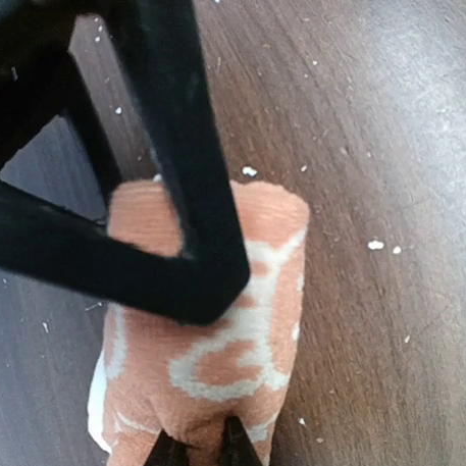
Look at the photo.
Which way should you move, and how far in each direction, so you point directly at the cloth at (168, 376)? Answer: left by 0.008 m and up by 0.027 m
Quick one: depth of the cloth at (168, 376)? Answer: 0.079 m
